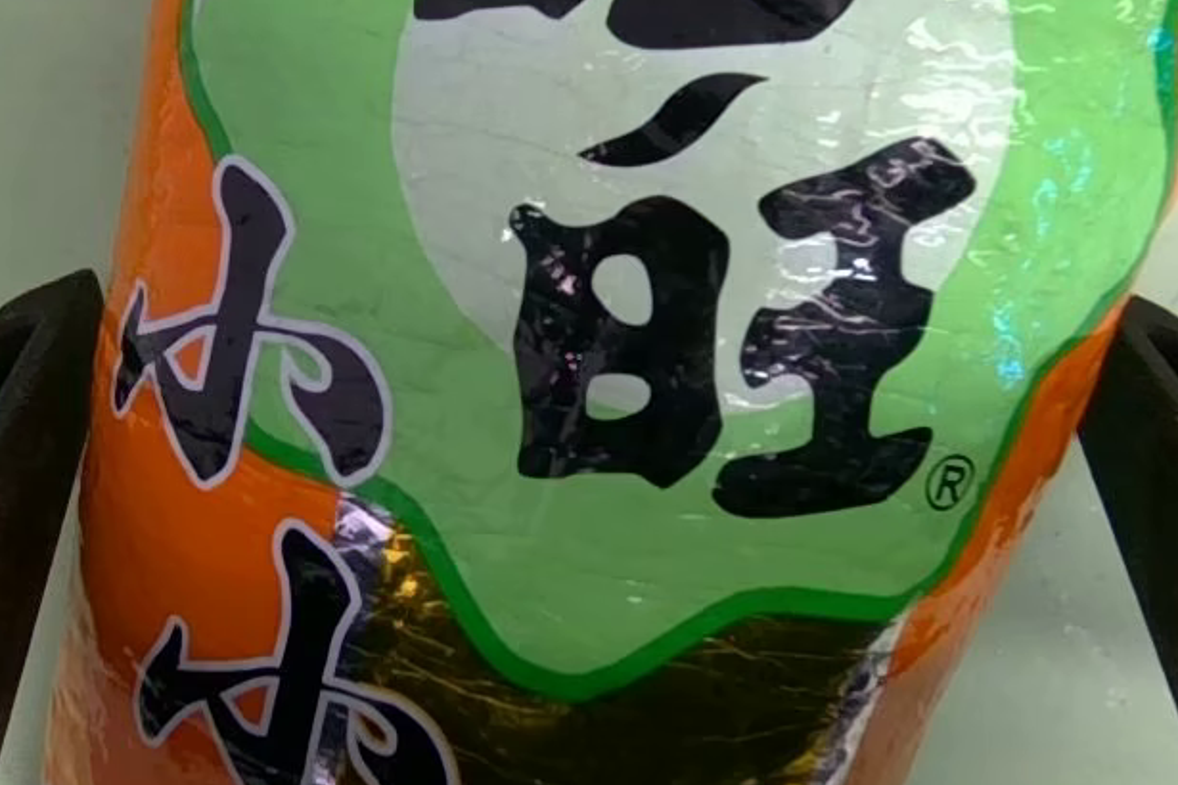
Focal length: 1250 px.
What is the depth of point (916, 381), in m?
0.079
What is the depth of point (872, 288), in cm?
7.7
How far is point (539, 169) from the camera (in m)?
0.080
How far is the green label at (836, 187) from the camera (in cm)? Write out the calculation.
Actual size ≈ 6.0 cm
Opposite edges: (267, 187), (1167, 187)
Size in the image = 1167 − 267 = 900 px
Depth = focal length × actual size / size in the image = 1250 × 6.0 / 900 = 8.3 cm
